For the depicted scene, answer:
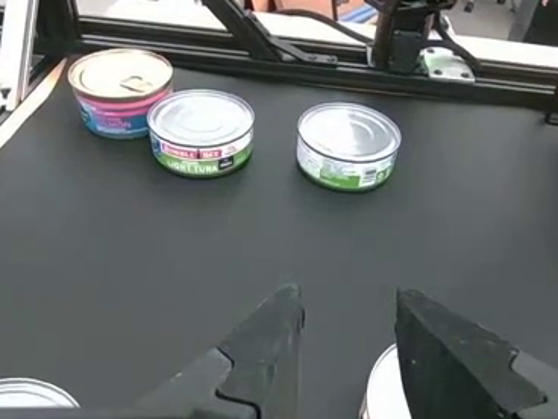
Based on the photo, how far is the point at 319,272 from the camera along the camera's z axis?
334 mm

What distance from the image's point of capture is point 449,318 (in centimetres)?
8.6

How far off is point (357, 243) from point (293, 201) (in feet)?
0.207

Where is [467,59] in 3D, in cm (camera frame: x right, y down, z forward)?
(20.8, -16.4, 53.1)

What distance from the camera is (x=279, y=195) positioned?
1.284 feet

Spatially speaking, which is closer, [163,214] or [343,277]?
[343,277]

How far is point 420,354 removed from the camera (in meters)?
0.085

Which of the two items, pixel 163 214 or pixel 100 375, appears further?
pixel 163 214

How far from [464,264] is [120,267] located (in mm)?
237

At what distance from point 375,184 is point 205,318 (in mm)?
179

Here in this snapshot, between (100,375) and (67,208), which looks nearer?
(100,375)

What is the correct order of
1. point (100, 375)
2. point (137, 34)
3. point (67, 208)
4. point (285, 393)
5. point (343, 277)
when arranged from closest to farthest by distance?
point (285, 393), point (100, 375), point (343, 277), point (67, 208), point (137, 34)

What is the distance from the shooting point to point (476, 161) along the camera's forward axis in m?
0.442

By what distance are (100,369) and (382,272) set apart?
18.6 cm

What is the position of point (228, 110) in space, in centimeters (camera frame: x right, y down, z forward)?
(-4.1, -8.3, 41.6)

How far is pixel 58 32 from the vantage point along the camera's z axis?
52.7 cm

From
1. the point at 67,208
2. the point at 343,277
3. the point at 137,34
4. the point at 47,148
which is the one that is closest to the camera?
the point at 343,277

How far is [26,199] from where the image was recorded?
37.1 cm

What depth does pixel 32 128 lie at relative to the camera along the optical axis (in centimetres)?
43.9

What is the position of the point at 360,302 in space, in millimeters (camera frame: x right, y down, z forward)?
(53, 60, 315)

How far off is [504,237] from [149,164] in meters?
0.288

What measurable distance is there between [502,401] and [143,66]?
0.437 m

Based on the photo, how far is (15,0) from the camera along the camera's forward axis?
0.469 meters
